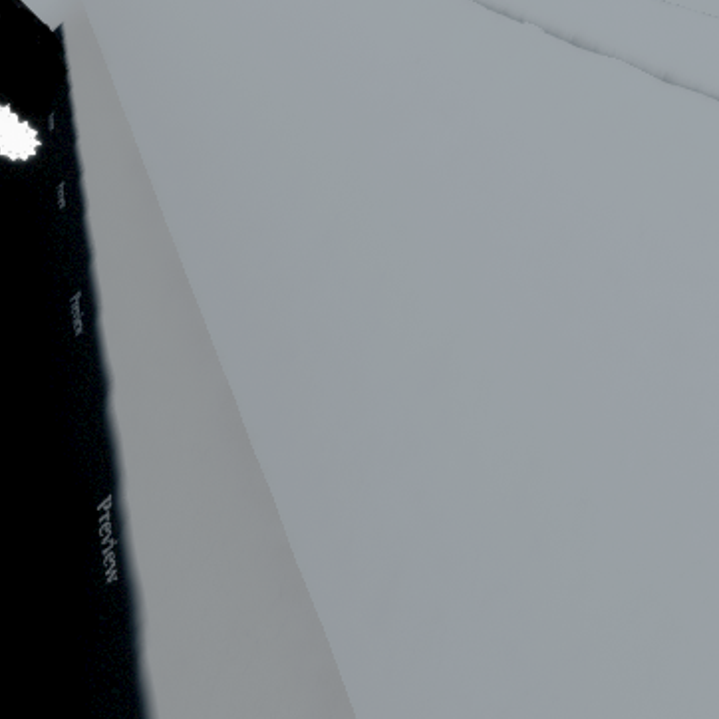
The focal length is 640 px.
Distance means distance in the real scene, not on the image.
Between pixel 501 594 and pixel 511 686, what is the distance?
27 cm

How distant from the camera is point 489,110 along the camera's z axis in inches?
128

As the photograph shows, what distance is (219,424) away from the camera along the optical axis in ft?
13.2

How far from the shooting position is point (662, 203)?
243 cm

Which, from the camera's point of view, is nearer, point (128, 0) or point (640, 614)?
point (640, 614)

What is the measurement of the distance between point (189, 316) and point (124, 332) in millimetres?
776

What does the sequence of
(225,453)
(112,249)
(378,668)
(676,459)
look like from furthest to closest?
1. (112,249)
2. (225,453)
3. (378,668)
4. (676,459)

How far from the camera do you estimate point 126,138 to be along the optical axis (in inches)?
291

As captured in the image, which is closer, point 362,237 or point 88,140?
point 362,237

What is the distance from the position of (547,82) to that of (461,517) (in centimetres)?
220

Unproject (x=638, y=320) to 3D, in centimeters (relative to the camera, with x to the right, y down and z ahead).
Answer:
(101, -14, 226)

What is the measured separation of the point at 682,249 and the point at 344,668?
6.38 feet

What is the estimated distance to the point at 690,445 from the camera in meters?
1.98

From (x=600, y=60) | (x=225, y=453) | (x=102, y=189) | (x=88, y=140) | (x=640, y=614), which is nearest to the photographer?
(x=640, y=614)

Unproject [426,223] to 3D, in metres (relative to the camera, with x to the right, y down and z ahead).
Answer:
(0.33, -0.68, 3.13)

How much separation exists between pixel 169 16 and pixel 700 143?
259 inches

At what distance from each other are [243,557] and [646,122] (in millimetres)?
2857

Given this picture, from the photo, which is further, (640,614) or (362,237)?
(362,237)

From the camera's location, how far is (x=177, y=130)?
543cm

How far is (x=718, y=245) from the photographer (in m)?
2.23

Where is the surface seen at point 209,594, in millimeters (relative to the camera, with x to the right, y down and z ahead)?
(-786, 1237, 3411)

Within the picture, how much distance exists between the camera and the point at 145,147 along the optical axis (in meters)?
5.63

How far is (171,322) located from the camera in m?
4.91
